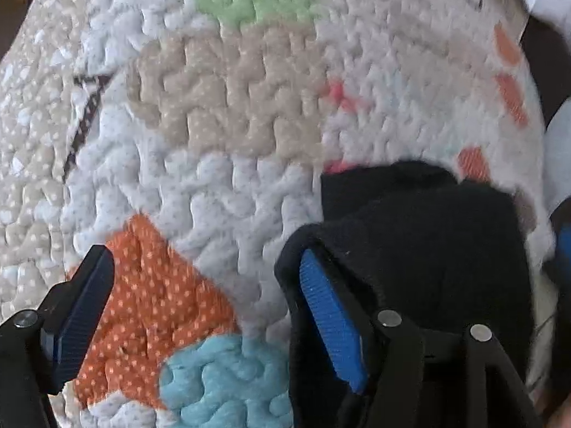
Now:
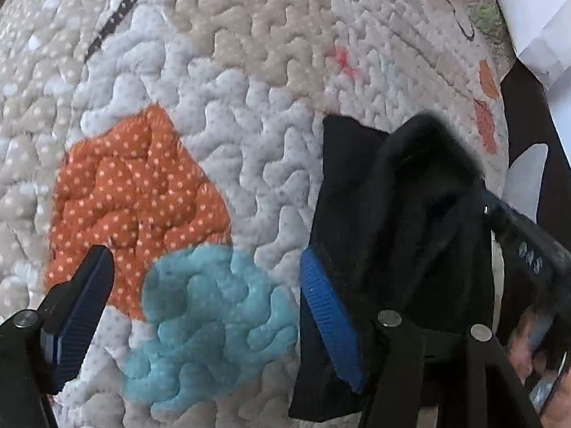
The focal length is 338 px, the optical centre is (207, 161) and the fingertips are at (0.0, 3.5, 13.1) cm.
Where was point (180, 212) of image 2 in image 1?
[182, 313]
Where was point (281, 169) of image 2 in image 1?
[282, 244]
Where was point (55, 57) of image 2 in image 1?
[36, 180]
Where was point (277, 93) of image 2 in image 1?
[265, 165]
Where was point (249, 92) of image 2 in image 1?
[235, 173]
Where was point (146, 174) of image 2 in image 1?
[143, 285]
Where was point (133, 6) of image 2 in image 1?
[97, 108]
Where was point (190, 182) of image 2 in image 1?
[187, 284]
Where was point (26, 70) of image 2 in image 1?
[15, 196]
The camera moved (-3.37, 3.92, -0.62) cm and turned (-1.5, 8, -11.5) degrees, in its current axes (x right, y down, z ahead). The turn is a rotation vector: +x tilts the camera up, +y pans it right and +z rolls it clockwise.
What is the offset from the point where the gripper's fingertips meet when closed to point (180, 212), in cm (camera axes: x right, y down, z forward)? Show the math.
In image 1: (182, 313)
Lens distortion: too large to triangulate
Depth by eye ~ 15.3 cm
Right of the camera = (x - centre x) * depth / focal length = (180 - 207) * 15.3 / 338 = -1.2 cm
Down from the camera = (y - centre y) * depth / focal length = (212 - 161) * 15.3 / 338 = 2.3 cm
From the fingertips = (right, down, depth) - fingertips = (-1.2, 2.3, 15.3) - (0.0, 3.5, 13.1) = (-1.2, -1.2, 2.2) cm
Between the fingers? no
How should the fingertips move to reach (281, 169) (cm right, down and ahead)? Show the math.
In image 1: (282, 244)
Lens distortion: small
With the camera's turn undone = (282, 244) rotated by (1.5, -8, 11.5) degrees = (217, 242)
Parallax in y = 242 - 169 = 73 px
Pixels from centre = 242 - 161 = 81 px
Depth = (focal length * move down - pixels from centre * move ahead) / parallax = (338 * 3.92 - 81 * (-0.62)) / 73 = (1324.96 - (-50.22)) / 73 = 1375.18 / 73 = 18.8 cm
Right of the camera = (x - centre x) * depth / focal length = (281 - 207) * 18.8 / 338 = 4.1 cm
Down from the camera = (y - centre y) * depth / focal length = (169 - 161) * 18.8 / 338 = 0.4 cm
From the fingertips = (right, down, depth) - fingertips = (4.1, 0.4, 18.8) - (0.0, 3.5, 13.1) = (4.1, -3.1, 5.7) cm
Between the fingers? no
